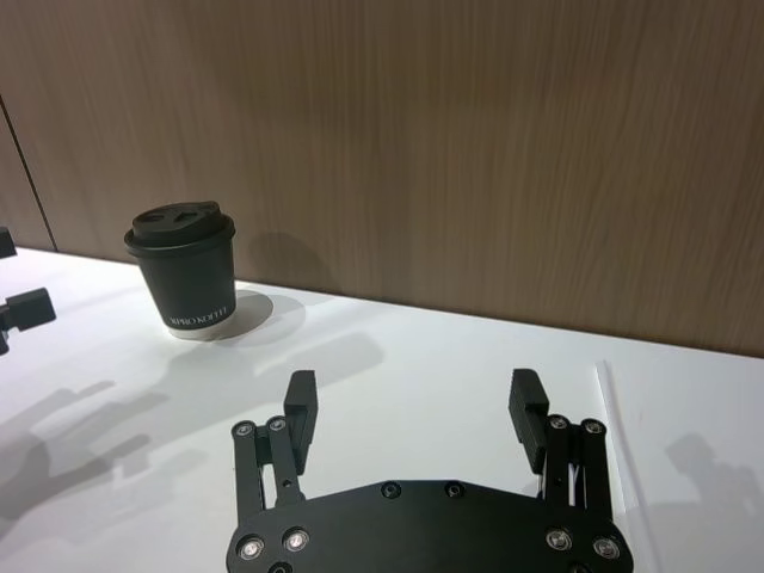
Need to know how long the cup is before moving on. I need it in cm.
About 12.0 cm, I think.
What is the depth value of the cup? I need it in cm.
Approximately 37.3 cm.
